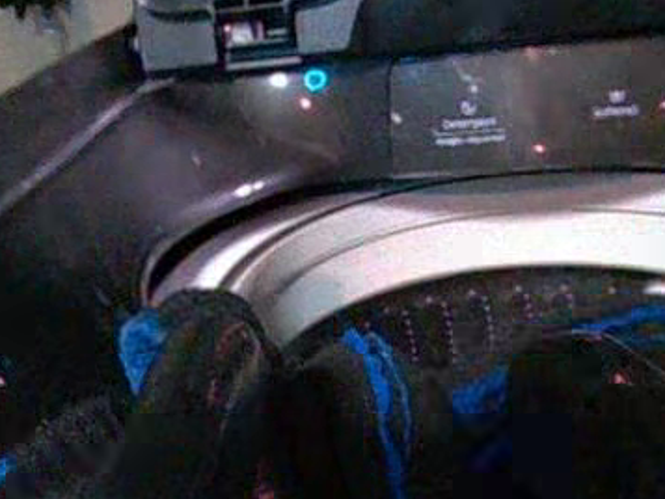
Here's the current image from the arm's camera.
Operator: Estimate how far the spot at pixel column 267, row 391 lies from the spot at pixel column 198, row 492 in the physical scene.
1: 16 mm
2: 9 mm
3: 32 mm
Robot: 3: 32 mm
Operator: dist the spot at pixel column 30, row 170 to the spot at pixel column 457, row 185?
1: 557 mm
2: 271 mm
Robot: 2: 271 mm
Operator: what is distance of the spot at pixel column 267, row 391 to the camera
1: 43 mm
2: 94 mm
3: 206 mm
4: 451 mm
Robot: 2: 94 mm
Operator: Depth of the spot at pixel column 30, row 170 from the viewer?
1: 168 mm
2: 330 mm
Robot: 2: 330 mm
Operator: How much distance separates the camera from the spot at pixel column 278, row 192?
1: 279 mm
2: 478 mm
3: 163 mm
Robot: 2: 478 mm
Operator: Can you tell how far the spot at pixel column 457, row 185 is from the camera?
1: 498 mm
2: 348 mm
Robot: 1: 498 mm
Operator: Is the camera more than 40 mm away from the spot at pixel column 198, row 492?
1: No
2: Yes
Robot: 2: Yes
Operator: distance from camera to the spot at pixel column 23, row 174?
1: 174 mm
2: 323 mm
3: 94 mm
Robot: 2: 323 mm
